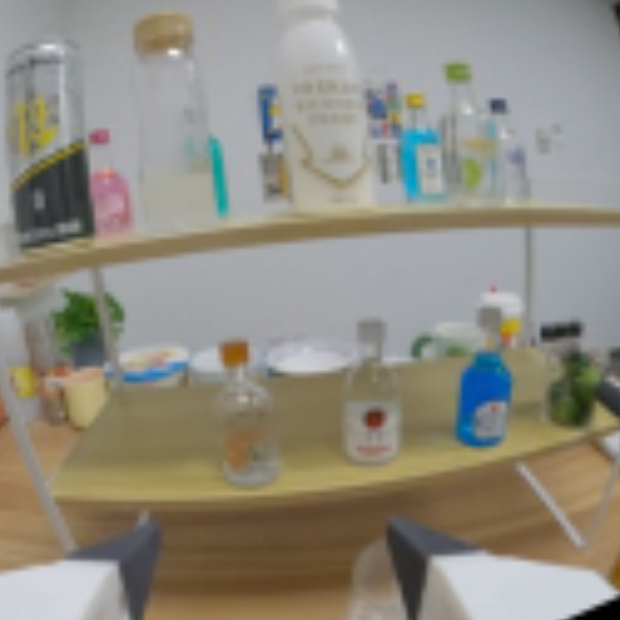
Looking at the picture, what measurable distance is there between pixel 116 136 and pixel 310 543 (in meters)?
2.017

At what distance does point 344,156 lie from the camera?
0.232 m

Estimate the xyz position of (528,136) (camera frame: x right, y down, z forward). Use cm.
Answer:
(121.9, -94.6, 202.1)

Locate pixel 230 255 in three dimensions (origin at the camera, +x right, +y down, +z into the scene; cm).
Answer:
(-37.3, -26.1, 202.3)

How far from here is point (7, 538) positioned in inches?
14.89

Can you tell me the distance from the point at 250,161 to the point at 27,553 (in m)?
1.853

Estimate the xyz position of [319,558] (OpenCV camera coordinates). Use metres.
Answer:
(0.016, 0.250, 0.388)

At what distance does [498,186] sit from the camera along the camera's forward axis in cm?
24.7

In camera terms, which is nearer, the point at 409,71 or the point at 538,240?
the point at 409,71

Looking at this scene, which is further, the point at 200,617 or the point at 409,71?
the point at 409,71

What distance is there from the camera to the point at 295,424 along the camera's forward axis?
1.163 ft

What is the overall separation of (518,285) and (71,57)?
2.388 m

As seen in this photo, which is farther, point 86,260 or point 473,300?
point 473,300

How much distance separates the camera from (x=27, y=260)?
21.3cm

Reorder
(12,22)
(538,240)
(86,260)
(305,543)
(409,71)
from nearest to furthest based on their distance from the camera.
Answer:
(86,260) → (305,543) → (12,22) → (409,71) → (538,240)

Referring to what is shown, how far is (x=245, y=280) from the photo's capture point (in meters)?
2.058

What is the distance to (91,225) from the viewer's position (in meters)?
0.246

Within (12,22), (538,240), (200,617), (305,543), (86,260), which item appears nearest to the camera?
(86,260)

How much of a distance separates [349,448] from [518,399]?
17.4 cm

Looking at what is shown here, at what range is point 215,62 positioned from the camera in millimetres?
1799

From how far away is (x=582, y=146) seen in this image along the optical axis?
2.058 meters

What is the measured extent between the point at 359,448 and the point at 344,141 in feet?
0.644

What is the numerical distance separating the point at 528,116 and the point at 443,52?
1.906 ft
